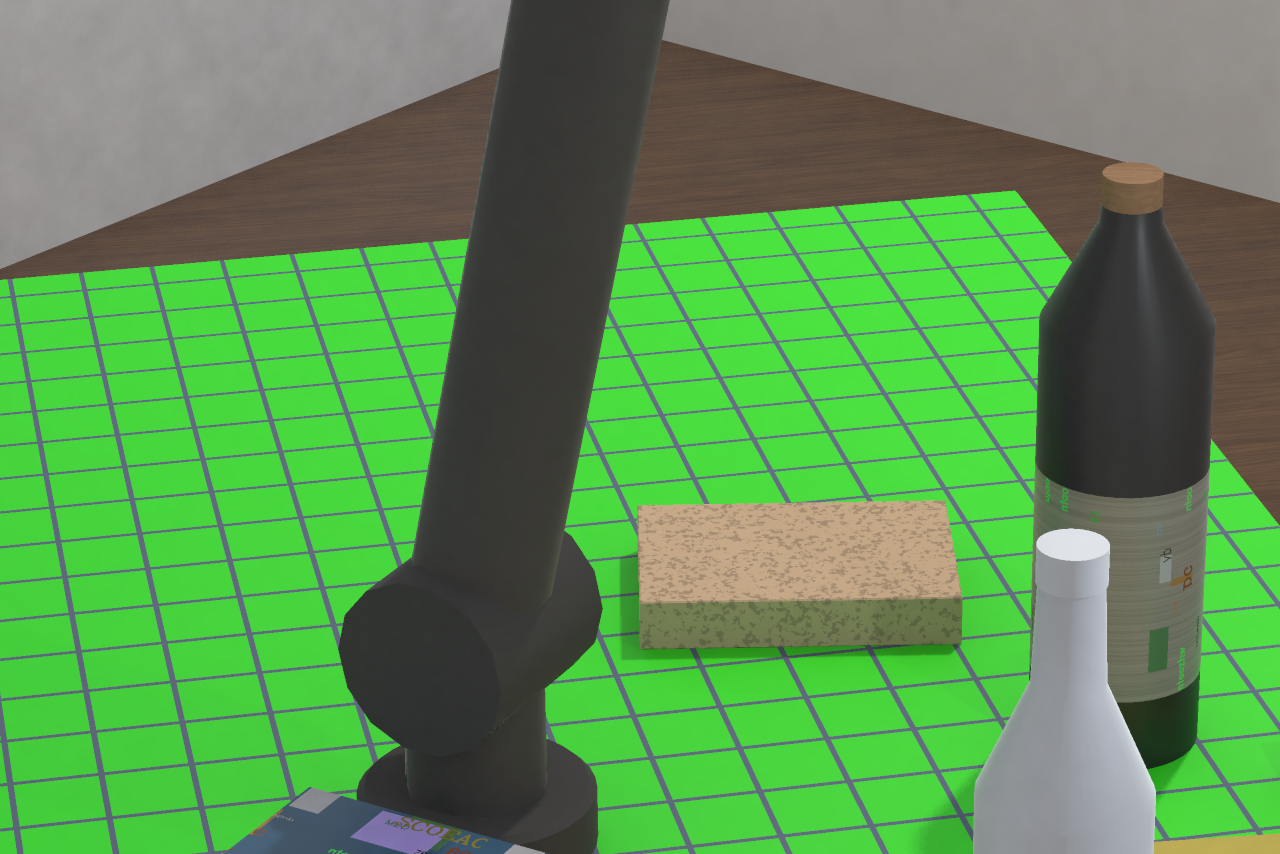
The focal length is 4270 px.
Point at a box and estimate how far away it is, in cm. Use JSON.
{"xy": [797, 575], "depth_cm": 233.1}
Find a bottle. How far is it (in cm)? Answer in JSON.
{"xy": [1133, 449], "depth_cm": 211.1}
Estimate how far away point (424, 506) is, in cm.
203.0
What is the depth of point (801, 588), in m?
2.316
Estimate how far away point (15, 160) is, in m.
4.931
